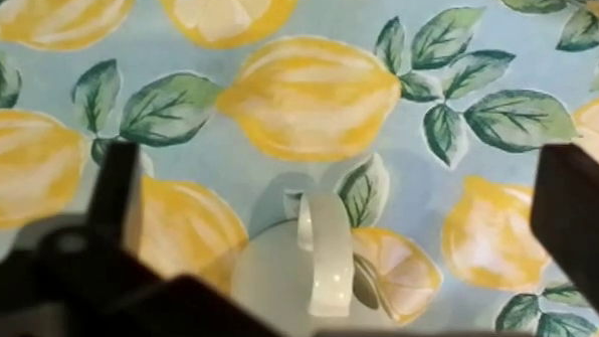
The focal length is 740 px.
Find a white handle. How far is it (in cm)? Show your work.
Location: (324, 218)
Opposite edges: (318, 191), (334, 317)
Apparent span = √((334 - 318)² + (317 - 191)²) = 127 px
True span ≈ 5.8 cm
Distance from the camera = focal length · true span / apparent span = 740 · 5.8 / 127 = 33.8 cm
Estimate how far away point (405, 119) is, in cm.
37.8
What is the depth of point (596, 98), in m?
0.370
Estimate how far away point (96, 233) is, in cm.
11.9
